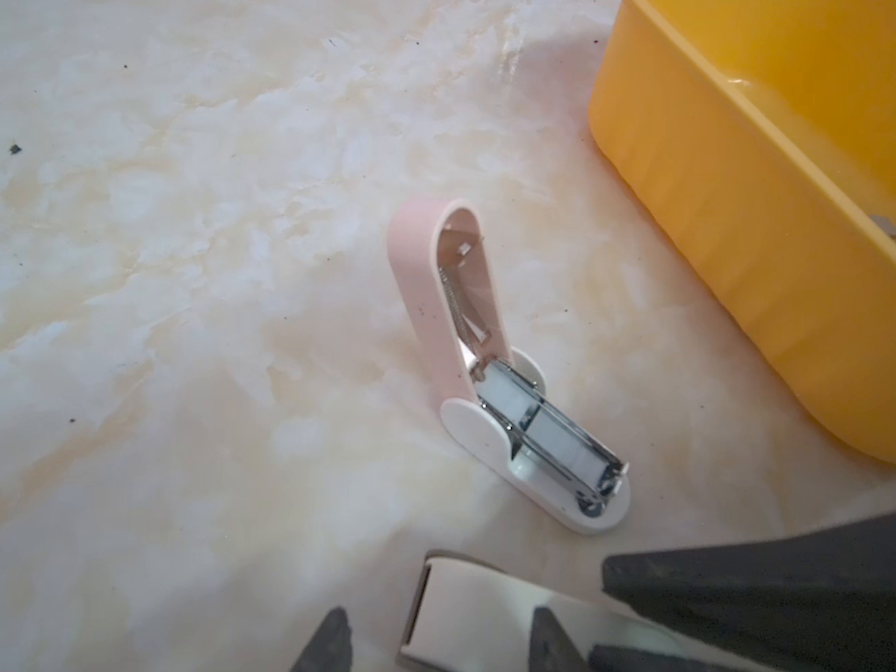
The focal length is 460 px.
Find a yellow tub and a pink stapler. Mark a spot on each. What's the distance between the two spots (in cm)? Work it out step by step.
Yellow tub: pixel (798, 109), depth ≈ 28.3 cm
Pink stapler: pixel (497, 413), depth ≈ 14.2 cm
Difference in the image plane ≈ 26.3 cm
Depth difference = 28.3 - 14.2 = 14.1 cm
Total distance = √(difference in the image plane² + depth difference²) = √(26.3² + 14.1²) = 29.8 cm
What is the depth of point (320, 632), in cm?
8.5
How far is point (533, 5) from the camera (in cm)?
30.6
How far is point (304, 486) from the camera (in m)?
0.144
